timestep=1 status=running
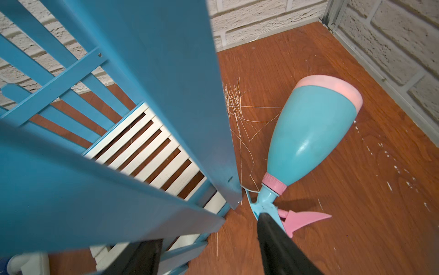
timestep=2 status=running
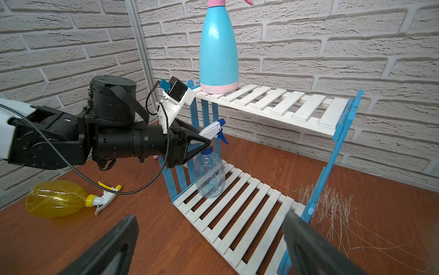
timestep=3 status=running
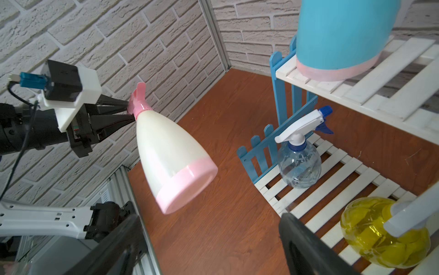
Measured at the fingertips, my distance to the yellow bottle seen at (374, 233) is 28.4 cm.
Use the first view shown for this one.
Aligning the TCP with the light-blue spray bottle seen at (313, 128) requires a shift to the right.
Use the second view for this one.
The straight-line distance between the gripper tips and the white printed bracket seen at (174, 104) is 22.6 cm.
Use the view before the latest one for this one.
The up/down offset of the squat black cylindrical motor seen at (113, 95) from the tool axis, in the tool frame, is 3.6 cm up.
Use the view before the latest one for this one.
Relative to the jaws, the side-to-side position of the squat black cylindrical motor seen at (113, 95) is 14.2 cm to the left.
